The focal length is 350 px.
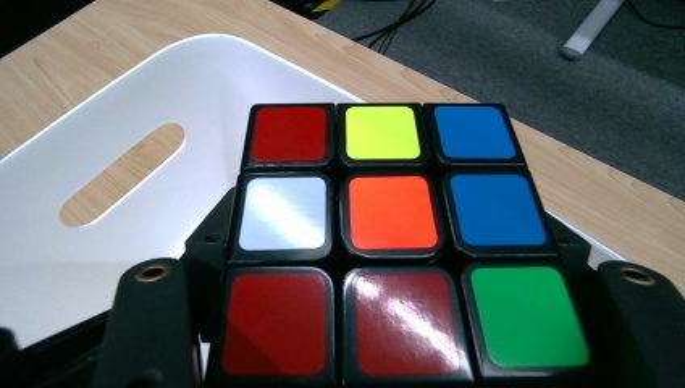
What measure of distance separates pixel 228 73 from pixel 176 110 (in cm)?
3.8

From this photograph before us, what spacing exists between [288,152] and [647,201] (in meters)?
0.34

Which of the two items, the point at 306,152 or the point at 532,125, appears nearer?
the point at 306,152

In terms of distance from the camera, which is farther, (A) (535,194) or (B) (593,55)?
(B) (593,55)

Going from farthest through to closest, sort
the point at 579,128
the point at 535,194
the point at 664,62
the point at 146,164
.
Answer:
the point at 664,62 > the point at 579,128 > the point at 146,164 > the point at 535,194

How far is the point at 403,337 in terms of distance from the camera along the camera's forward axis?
0.06m

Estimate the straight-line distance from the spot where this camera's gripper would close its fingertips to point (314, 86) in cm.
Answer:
8.8

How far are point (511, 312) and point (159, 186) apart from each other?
22.8 centimetres

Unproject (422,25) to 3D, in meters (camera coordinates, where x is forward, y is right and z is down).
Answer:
(1.394, 0.322, -0.672)

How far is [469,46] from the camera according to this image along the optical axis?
4.356ft

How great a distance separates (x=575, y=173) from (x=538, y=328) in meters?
0.30

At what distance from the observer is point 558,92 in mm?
1202

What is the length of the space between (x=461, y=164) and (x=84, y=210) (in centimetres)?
34.9

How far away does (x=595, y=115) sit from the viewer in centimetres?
115.1

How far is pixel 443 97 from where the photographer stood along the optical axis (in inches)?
13.94

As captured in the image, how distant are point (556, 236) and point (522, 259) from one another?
12 mm

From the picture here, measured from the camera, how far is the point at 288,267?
68mm

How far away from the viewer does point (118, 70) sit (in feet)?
1.31

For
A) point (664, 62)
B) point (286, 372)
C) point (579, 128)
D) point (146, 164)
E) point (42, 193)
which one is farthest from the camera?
point (664, 62)

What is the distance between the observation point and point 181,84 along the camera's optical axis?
0.20 metres

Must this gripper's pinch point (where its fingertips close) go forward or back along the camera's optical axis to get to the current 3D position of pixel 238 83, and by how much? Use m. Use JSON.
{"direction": "forward", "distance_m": 0.101}

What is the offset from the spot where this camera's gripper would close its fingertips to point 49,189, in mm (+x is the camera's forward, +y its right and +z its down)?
(65, -158, -8)

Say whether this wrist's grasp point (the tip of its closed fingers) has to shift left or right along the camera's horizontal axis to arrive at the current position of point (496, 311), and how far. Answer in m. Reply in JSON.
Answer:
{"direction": "right", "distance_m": 0.019}

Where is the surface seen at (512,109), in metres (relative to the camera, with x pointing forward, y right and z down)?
(1.180, 0.577, -0.285)

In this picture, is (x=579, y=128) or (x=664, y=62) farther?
(x=664, y=62)

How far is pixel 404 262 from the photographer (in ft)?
0.23

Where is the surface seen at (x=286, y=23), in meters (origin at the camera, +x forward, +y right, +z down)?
(0.419, -0.066, -0.204)
